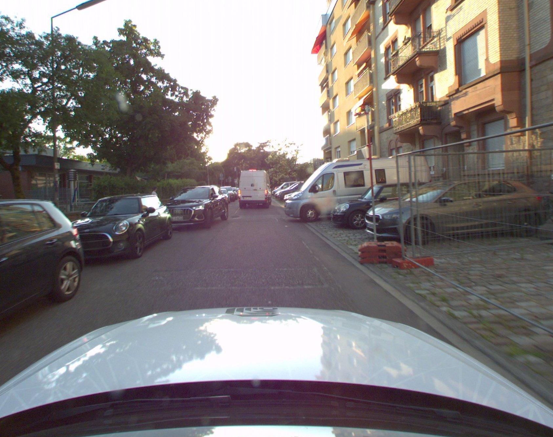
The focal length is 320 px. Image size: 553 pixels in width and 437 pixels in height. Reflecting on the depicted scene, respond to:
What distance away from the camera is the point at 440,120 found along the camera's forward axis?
611 inches

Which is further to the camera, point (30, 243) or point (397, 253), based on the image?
point (397, 253)

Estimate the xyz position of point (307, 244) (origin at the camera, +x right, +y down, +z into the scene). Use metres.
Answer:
(0.74, 0.62, 8.19)

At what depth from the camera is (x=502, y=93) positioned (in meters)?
11.0

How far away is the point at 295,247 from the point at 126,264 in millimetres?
3752

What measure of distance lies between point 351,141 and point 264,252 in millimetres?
25619

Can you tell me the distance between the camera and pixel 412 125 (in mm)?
16383

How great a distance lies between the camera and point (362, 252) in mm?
6441

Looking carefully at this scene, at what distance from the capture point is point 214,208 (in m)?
12.2

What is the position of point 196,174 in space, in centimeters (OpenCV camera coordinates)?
(-1370, -726, 5252)

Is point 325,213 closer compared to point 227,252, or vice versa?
point 227,252

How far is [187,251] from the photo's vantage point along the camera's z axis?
745 centimetres

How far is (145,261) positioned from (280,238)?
3.83 meters

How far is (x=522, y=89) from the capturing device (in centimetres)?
1102

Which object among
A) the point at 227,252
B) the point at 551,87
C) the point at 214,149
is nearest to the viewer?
the point at 227,252

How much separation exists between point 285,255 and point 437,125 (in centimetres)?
1269

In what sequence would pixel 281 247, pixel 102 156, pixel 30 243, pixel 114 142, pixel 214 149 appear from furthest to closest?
pixel 214 149, pixel 114 142, pixel 102 156, pixel 281 247, pixel 30 243

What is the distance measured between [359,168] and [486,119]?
5.08m

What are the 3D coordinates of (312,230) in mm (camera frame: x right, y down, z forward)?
(1136, 356, 10698)

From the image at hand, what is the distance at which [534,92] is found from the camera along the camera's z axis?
10.6 meters

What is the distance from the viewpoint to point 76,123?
10819 millimetres

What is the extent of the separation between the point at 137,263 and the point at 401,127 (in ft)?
51.4

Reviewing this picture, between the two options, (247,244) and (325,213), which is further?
(325,213)
